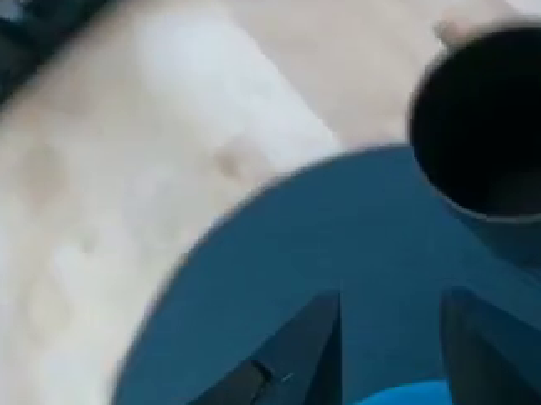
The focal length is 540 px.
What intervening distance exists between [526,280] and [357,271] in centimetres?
9.4

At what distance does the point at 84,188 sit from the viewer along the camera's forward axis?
447 millimetres

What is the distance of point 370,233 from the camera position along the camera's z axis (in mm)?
319

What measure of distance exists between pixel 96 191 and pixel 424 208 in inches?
10.23

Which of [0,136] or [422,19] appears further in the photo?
[0,136]

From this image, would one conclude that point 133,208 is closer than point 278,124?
No

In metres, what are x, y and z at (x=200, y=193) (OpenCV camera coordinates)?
(-0.048, -0.006, 0.393)

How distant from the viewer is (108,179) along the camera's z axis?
1.439ft

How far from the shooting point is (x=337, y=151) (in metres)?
0.353

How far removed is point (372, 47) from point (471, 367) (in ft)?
1.031

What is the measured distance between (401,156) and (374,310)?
9.4 cm

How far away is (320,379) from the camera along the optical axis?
0.071m

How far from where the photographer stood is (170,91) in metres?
0.439

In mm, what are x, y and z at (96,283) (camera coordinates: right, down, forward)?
(-125, 59, 411)

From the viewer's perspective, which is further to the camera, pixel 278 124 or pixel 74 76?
pixel 74 76

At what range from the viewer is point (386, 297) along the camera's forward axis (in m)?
0.304

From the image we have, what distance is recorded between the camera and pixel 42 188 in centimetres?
46.9

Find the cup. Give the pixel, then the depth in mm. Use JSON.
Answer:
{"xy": [520, 131], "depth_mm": 260}
